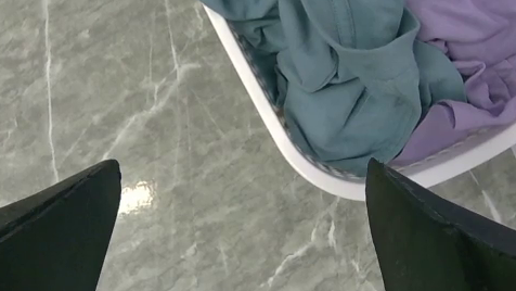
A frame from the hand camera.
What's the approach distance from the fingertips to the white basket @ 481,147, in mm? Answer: ~91 mm.
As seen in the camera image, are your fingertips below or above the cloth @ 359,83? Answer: Below.
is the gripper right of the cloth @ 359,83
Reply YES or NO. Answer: NO.
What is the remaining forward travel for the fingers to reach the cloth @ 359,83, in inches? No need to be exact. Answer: ~5 in.
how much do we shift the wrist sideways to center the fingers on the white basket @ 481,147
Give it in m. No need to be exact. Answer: Right by 0.16 m.
